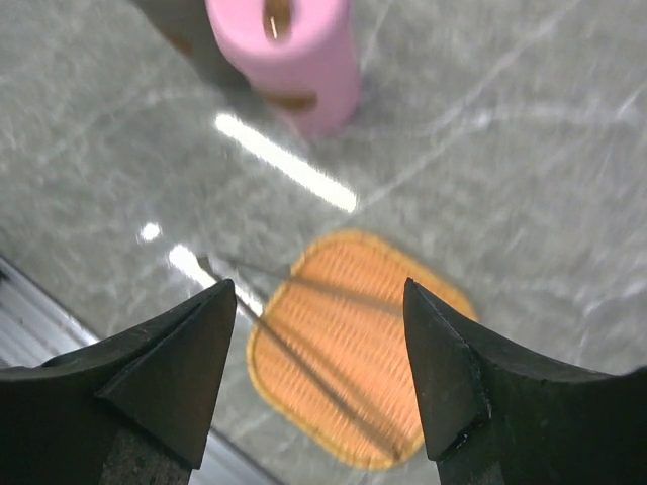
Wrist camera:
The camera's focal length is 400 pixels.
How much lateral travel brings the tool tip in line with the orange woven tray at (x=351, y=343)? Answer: right 2.5 centimetres
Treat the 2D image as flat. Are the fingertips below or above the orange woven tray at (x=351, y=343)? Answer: above
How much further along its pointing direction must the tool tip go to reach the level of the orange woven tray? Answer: 9.8 centimetres
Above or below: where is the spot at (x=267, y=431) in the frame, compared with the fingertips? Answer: below
